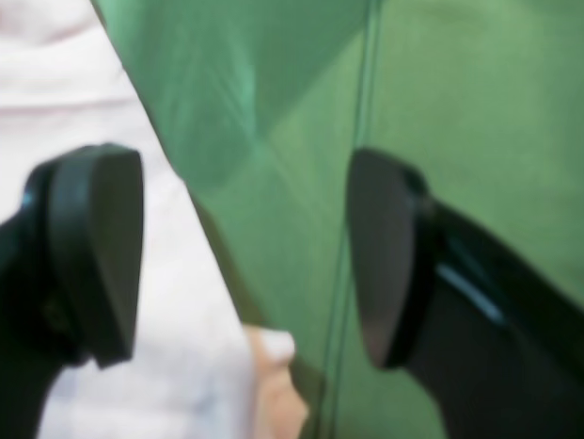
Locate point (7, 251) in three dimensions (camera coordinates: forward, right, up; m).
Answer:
(0.077, -0.045, -0.005)

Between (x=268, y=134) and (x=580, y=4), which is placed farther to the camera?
(x=580, y=4)

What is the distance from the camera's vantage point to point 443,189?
23.9 centimetres

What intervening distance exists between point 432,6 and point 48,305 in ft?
0.842

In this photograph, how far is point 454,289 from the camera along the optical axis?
0.082 metres

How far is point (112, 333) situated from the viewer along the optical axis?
0.087 meters

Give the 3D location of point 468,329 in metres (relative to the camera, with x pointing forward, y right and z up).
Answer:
(0.079, 0.026, -0.016)

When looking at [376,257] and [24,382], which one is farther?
[376,257]

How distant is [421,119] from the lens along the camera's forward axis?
0.250m

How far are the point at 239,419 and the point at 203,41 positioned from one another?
0.171m

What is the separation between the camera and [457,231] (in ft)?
0.285

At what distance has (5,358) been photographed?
0.236 ft

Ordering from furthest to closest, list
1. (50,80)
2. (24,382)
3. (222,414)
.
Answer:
(50,80)
(222,414)
(24,382)

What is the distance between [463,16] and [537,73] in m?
0.047

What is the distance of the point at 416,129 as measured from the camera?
24.8cm

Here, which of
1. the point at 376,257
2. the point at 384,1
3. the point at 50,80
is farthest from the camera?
the point at 384,1

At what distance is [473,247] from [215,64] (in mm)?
185

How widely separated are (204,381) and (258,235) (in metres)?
0.073

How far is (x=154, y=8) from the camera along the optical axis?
0.243 meters

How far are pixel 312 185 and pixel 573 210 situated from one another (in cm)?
11.9

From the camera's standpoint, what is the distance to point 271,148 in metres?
0.230

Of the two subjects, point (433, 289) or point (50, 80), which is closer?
point (433, 289)

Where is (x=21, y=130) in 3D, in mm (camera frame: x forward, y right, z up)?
(208, -114, 37)
